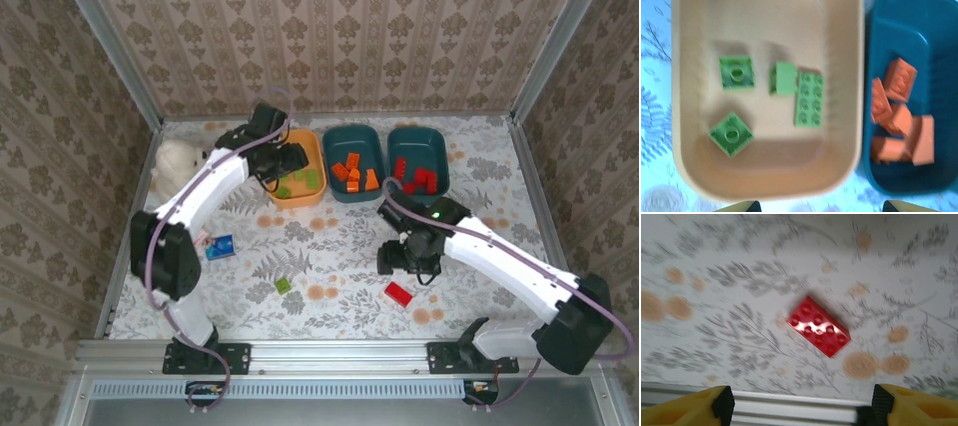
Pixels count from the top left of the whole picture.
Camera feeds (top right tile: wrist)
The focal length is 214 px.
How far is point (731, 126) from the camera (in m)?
0.21
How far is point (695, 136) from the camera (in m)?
0.20
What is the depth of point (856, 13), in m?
0.22
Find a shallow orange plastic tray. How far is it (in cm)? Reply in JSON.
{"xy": [767, 189], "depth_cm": 19.9}
